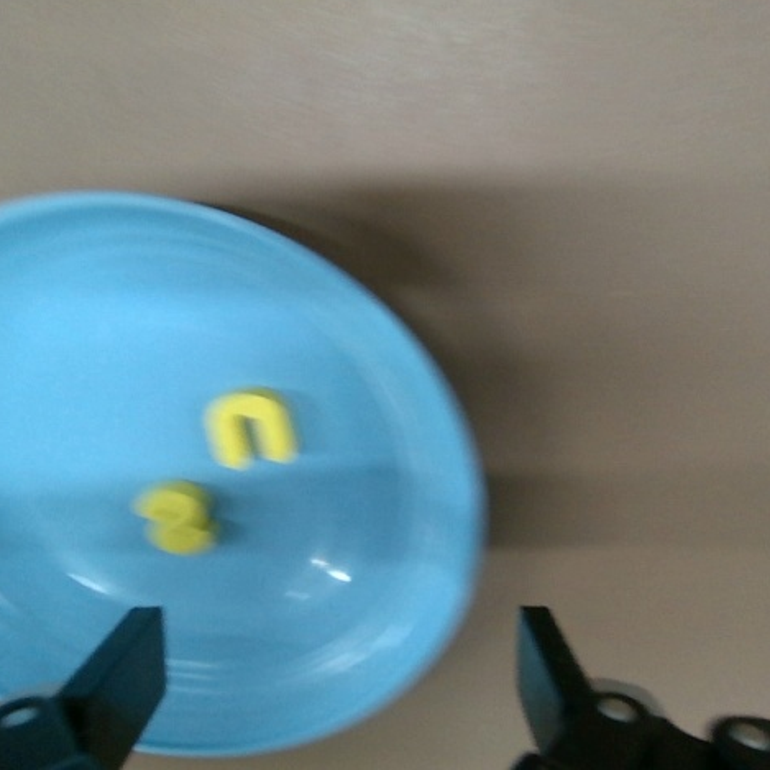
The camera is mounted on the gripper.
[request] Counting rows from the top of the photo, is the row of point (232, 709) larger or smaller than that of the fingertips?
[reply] larger
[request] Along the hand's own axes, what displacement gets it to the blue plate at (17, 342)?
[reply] left: 10.0 cm, then up: 7.2 cm, then forward: 3.3 cm
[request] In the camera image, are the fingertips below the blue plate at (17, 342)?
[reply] yes
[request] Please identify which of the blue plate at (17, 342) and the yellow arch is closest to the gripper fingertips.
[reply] yellow arch
